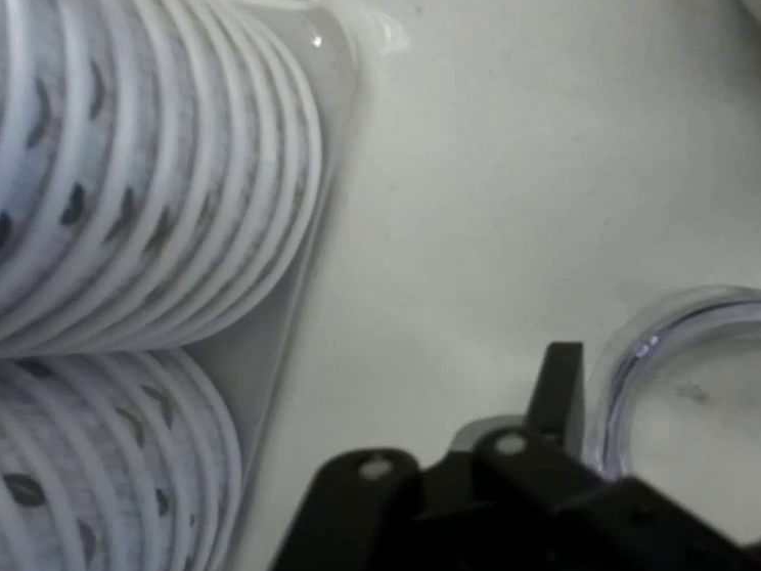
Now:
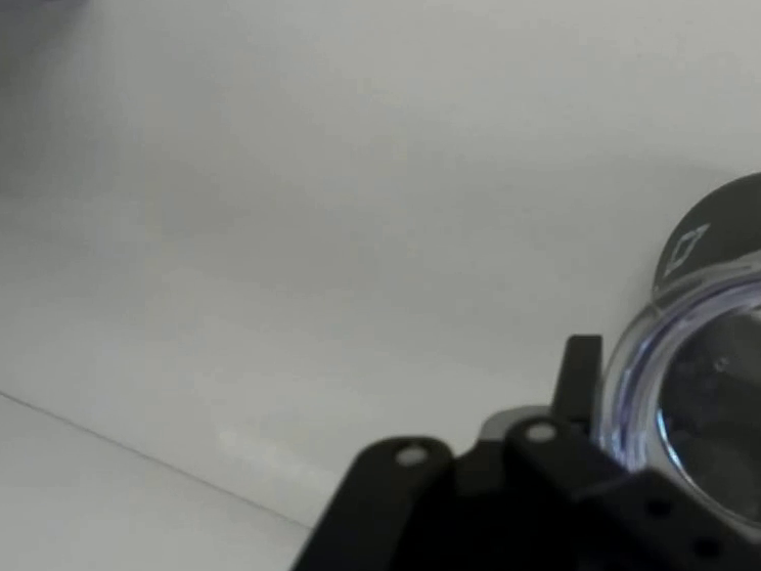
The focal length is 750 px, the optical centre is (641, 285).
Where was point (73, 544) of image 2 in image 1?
out of view
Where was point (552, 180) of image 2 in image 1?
out of view
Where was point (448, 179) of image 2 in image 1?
out of view
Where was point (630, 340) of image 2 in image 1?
moved
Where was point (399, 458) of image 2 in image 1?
on the gripper
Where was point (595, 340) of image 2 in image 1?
on the gripper
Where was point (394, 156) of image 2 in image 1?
out of view
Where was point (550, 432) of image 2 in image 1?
on the gripper
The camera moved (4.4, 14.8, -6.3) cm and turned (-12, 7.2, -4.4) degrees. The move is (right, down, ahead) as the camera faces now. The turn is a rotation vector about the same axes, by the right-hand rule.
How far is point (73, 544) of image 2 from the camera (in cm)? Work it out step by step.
Match in image 1: out of view, so can't triangulate
Estimated depth ≈ 29.8 cm
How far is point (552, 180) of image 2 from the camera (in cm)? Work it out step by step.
Match in image 1: out of view, so can't triangulate
Estimated depth ≈ 28.7 cm
